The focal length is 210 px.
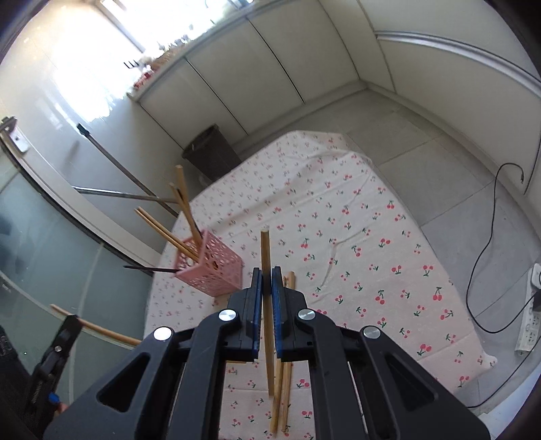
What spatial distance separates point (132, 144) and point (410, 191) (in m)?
1.20

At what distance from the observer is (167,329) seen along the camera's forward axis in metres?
0.07

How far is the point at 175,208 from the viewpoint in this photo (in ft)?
3.01

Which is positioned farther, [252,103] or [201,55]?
[252,103]

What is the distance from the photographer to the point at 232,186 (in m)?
0.56

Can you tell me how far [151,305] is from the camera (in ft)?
1.54

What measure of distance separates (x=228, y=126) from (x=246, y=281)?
108.3 cm

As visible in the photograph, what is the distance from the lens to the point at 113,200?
0.64 m

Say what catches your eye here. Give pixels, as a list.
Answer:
- power strip [529,311]
- cable [490,237]

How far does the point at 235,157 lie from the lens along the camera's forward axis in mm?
1123

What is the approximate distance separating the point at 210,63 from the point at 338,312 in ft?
4.02

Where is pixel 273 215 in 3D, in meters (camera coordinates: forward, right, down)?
(0.410, 0.012, -0.017)

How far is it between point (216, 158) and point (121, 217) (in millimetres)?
570

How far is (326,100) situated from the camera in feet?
3.54

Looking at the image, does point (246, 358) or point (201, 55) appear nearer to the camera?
point (246, 358)

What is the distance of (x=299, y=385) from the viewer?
20.2 cm

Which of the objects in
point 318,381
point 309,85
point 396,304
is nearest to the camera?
point 318,381

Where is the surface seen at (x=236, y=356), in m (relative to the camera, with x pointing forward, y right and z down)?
(0.065, -0.011, 0.049)
